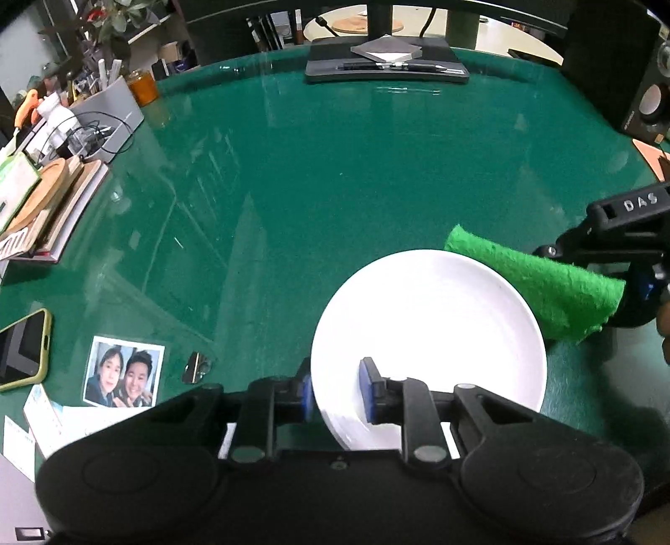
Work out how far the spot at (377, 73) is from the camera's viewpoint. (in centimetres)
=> 32.5
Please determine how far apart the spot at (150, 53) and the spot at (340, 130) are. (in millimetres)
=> 1849
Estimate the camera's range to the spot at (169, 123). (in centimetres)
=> 33.7
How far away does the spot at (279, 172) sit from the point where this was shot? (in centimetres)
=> 26.3
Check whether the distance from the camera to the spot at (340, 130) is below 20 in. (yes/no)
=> yes
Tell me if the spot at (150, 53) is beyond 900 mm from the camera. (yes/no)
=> yes
